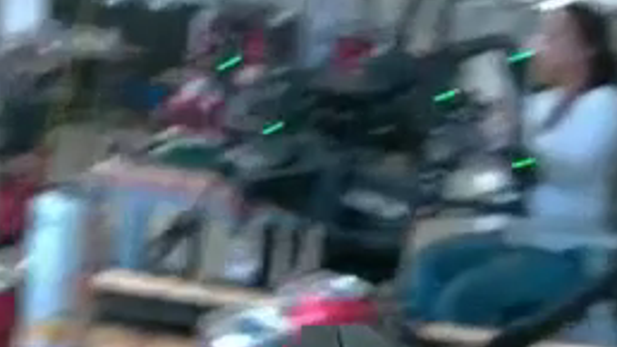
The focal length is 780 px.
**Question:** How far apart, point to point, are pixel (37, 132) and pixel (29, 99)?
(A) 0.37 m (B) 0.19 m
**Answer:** (B) 0.19 m

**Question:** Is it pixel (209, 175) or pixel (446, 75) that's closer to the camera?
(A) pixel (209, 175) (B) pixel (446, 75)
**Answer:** (B) pixel (446, 75)

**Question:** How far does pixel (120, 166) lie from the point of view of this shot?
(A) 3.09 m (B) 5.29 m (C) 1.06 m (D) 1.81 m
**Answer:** (D) 1.81 m

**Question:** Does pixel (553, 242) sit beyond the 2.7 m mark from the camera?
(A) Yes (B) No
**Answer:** (B) No

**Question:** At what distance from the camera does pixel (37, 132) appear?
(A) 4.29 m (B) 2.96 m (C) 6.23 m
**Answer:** (A) 4.29 m

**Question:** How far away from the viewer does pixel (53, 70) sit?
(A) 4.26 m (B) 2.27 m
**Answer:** (A) 4.26 m

